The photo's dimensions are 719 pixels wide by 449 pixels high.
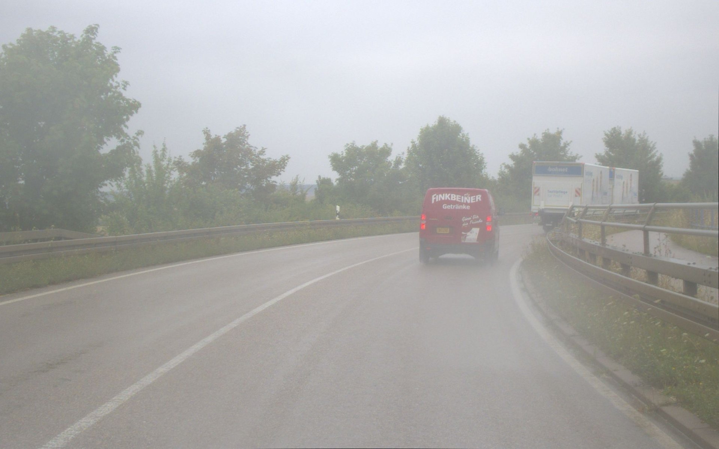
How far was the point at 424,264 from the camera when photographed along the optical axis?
1212 inches

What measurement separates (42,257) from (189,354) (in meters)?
9.88

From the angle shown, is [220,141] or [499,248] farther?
[220,141]

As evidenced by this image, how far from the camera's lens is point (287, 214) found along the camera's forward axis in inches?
2067

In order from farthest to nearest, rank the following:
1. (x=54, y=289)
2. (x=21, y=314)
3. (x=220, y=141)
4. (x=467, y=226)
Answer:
(x=220, y=141)
(x=467, y=226)
(x=54, y=289)
(x=21, y=314)

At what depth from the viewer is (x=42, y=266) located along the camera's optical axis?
73.2 ft

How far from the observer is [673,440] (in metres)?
8.40

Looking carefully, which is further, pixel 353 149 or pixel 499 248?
pixel 353 149

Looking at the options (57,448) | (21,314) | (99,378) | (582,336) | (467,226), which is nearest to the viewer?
(57,448)

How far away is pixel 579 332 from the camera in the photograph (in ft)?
49.4

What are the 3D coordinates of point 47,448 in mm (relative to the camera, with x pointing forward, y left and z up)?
(7818, 1888, -1386)

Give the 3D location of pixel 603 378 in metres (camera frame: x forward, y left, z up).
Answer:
(11.54, -2.22, -1.41)

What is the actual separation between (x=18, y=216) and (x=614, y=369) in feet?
74.2

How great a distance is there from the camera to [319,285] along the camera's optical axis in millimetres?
23042

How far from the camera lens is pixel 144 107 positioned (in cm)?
3293

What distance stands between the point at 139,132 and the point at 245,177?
668 inches

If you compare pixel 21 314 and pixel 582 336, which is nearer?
pixel 582 336

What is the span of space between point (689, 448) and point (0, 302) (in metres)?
12.0

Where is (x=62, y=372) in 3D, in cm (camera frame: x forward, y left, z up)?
(1130, 260, -134)

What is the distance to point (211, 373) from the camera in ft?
37.5

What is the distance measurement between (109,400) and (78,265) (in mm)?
13604

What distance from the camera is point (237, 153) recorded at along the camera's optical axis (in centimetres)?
5021

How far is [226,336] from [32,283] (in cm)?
677
